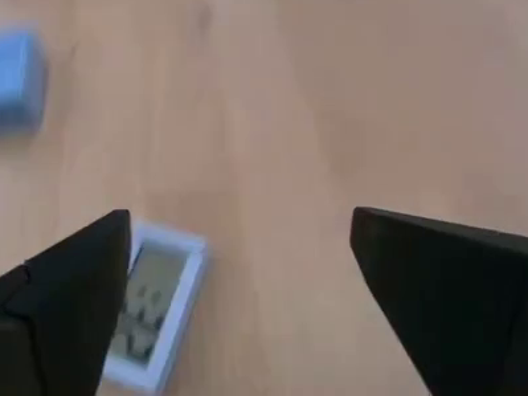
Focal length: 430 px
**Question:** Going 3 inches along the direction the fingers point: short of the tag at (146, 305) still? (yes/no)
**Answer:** no

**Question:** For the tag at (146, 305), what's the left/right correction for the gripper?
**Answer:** Looks like 1.4 inches left.

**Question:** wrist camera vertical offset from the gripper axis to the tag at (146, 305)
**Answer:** Looks like 2.6 inches down.

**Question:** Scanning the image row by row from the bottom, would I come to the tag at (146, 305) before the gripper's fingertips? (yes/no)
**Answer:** Yes.

